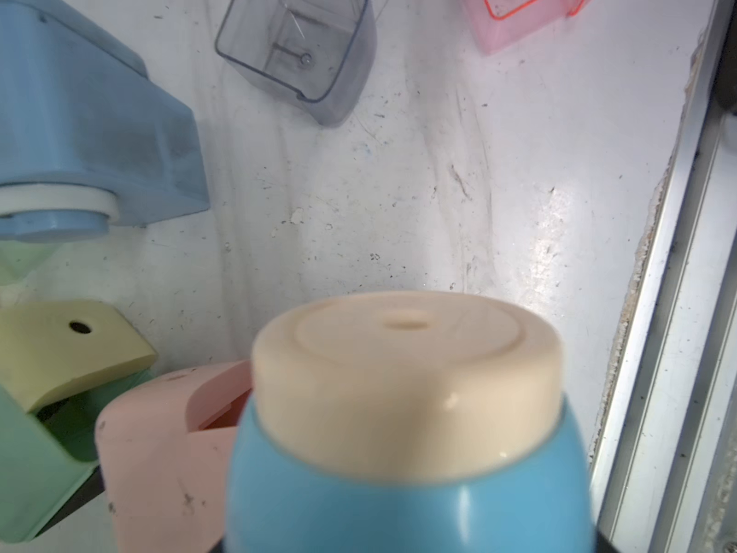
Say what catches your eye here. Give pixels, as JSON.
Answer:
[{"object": "cream round end cap", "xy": [405, 363]}]

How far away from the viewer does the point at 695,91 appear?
0.142m

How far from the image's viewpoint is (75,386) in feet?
0.483

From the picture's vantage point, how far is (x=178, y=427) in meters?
0.125

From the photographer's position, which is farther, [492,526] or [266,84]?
[266,84]

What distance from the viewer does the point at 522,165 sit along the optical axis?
0.155 meters

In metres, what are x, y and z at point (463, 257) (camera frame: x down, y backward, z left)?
(-0.009, -0.161, -0.051)

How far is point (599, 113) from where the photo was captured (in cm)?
14.9

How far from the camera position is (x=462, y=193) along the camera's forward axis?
0.524ft

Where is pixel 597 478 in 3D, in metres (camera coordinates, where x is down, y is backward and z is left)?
(0.102, -0.155, -0.124)

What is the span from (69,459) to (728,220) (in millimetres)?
315

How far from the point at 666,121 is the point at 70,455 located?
303mm

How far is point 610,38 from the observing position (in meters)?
0.147

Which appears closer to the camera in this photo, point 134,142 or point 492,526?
point 492,526

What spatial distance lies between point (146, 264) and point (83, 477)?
96mm

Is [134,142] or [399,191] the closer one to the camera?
[134,142]

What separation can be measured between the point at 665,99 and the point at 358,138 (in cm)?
15.8

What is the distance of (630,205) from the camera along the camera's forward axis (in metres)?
0.148
